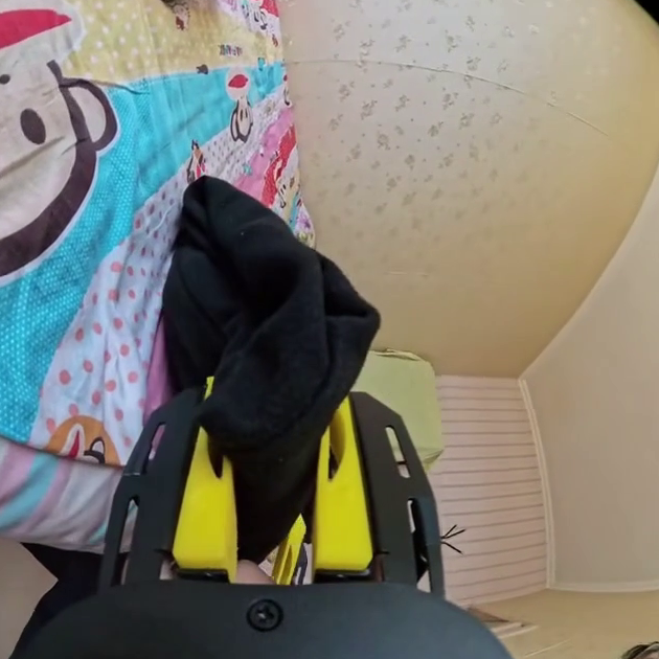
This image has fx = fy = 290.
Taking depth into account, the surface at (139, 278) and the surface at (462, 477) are 290.2 cm apart.
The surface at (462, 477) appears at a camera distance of 236.1 cm.
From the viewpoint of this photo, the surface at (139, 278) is 21.7 cm away.
